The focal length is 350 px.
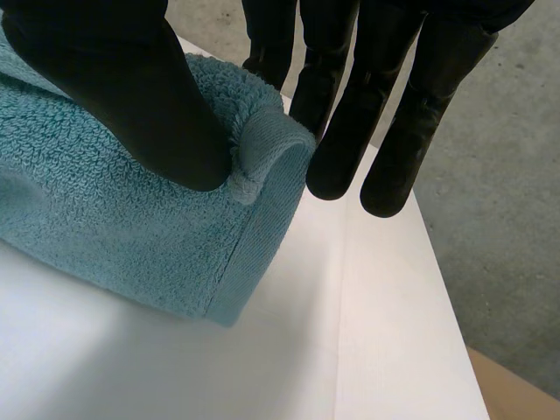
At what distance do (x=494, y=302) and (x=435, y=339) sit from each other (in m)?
0.66

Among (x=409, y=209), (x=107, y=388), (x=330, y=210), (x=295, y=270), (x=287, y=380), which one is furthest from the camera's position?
(x=409, y=209)

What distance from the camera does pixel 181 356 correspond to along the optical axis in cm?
17.2

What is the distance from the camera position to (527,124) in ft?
2.05

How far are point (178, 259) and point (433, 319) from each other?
0.861ft

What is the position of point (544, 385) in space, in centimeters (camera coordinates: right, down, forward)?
(71.8, 47.8, 91.7)

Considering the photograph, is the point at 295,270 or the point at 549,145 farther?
the point at 549,145

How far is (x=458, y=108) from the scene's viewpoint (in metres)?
0.64

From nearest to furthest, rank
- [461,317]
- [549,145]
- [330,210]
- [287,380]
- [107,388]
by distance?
1. [107,388]
2. [287,380]
3. [330,210]
4. [549,145]
5. [461,317]

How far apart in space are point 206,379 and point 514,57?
2.260 feet

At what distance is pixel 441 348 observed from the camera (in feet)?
0.95

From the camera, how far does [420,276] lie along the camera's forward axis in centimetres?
36.5

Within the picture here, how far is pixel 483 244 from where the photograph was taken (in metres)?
0.76

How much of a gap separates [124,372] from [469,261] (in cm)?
80.8

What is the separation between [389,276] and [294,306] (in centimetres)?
13.5

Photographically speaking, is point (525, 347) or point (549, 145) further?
point (525, 347)

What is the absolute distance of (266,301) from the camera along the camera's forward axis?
0.23 m

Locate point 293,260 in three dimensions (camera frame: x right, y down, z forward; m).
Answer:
(0.013, 0.042, 0.274)

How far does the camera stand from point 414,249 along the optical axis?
40.8cm

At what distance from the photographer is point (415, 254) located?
0.40 meters

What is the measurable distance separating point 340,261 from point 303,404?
0.465 feet

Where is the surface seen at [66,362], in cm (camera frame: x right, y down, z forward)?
(-8.9, 6.6, 14.5)

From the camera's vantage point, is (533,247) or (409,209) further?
(533,247)
